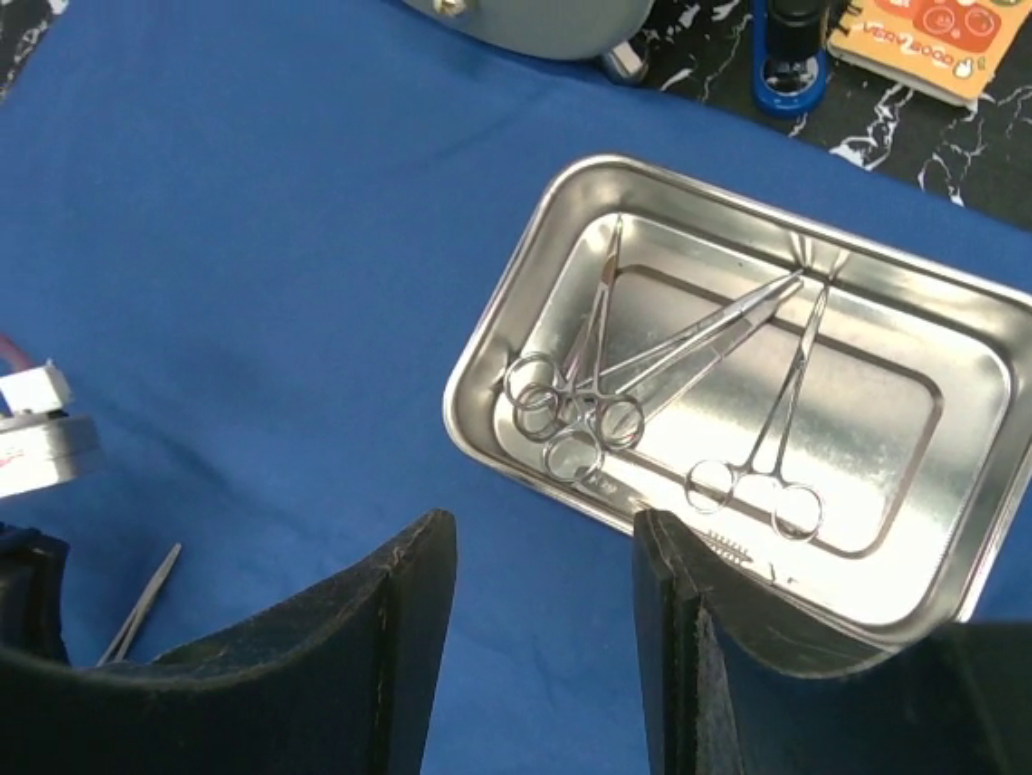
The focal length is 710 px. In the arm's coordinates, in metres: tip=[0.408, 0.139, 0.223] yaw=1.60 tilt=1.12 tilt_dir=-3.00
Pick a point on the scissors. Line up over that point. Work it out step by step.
Scissors: at (707, 497)
Where the gripper would land: (650, 566)
Offset right in the picture ~ 0.028 m
Offset up in the picture ~ 0.031 m
Picture right, in the arm's axes = (cos(yaw), sin(yaw)) = (cos(1.60), sin(1.60)) = (-0.029, 1.000)
Picture up, in the arm's axes = (-sin(yaw), cos(yaw)) = (-1.000, -0.029)
Move = offset right * picture right + offset up * picture up = 0.028 * (-0.029, 1.000) + 0.031 * (-1.000, -0.029) = (-0.032, 0.027) m
New position = tip + move = (0.408, 0.139) + (-0.032, 0.027) = (0.376, 0.166) m
Distance to move = sqrt((-0.032)**2 + 0.027**2) = 0.042 m
Already lined up (within 0.02 m)? 0.042 >= 0.02, so no
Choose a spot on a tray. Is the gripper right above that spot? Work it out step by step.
Tray: at (938, 375)
Where the gripper would land: (650, 566)
Offset right in the picture ~ 0.138 m
Offset up in the picture ~ 0.084 m
Picture right, in the arm's axes = (cos(yaw), sin(yaw)) = (cos(1.60), sin(1.60)) = (-0.029, 1.000)
Picture up, in the arm's axes = (-sin(yaw), cos(yaw)) = (-1.000, -0.029)
Move = offset right * picture right + offset up * picture up = 0.138 * (-0.029, 1.000) + 0.084 * (-1.000, -0.029) = (-0.088, 0.136) m
New position = tip + move = (0.408, 0.139) + (-0.088, 0.136) = (0.320, 0.275) m
Distance to move = sqrt((-0.088)**2 + 0.136**2) = 0.162 m
Lined up (within 0.02 m)? 0.162 >= 0.02, so no
